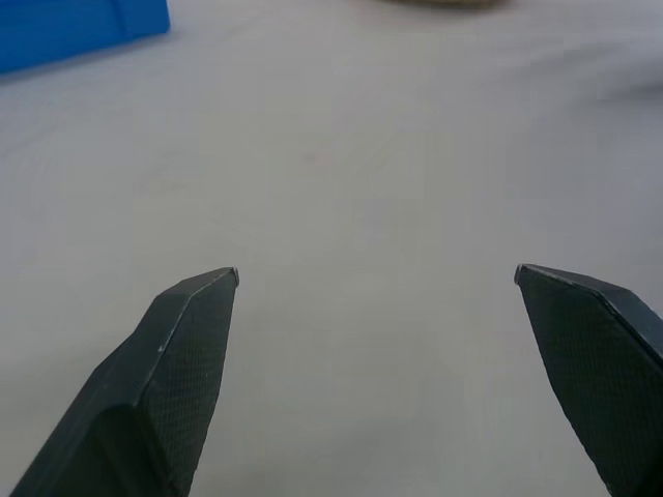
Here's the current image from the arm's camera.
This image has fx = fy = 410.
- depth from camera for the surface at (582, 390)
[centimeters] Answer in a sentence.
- The image puts the surface at (582, 390) at a depth of 7.5 centimetres.
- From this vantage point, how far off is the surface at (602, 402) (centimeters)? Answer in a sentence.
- The surface at (602, 402) sits 7.0 centimetres from the camera.
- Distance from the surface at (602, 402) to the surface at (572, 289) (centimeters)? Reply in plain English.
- Straight-line distance, the surface at (572, 289) to the surface at (602, 402): 2.1 centimetres.
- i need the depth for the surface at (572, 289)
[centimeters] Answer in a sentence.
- Looking through the camera, the surface at (572, 289) is about 7.8 centimetres away.
